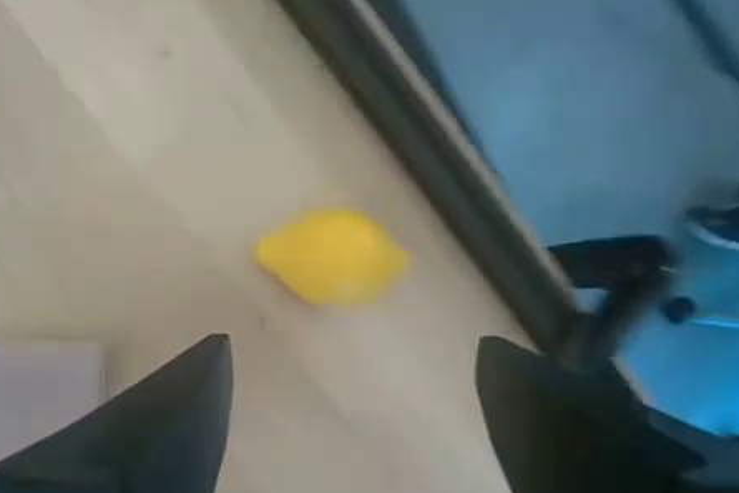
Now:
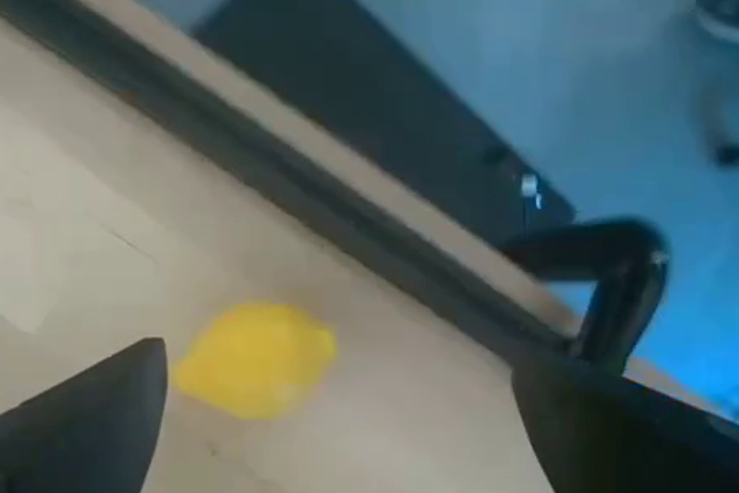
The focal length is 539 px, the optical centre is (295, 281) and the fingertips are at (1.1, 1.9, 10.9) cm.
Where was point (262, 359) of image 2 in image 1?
[339, 258]
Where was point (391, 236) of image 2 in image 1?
[480, 204]
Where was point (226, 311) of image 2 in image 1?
[320, 210]
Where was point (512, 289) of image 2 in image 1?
[546, 261]
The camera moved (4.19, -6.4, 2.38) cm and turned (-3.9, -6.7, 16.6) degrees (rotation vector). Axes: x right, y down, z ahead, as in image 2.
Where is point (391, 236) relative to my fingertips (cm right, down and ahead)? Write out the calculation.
In image 1: (480, 204)
Lens distortion: small
Without the rotation = (480, 204) rotated by (3.9, 6.7, -16.6) degrees = (519, 100)
Disparity in y = 100 - 236 = -136 px
Pixels from centre = 100 - 281 = -181 px
Depth = (focal length * move down - pixels from centre * move ahead) / disparity = (539 * (-6.4) - (-181) * 2.38) / (-136) = (-3449.6 - (-430.78)) / (-136) = -3018.82 / (-136) = 22.2 cm
Right of the camera = (x - centre x) * depth / focal length = (391 - 295) * 22.2 / 539 = 4.0 cm
Down from the camera = (y - centre y) * depth / focal length = (236 - 281) * 22.2 / 539 = -1.9 cm
Offset = (right, down, depth) - fingertips = (4.0, -1.9, 22.2) - (1.1, 1.9, 10.9) = (2.9, -3.8, 11.3) cm
Between the fingers? no
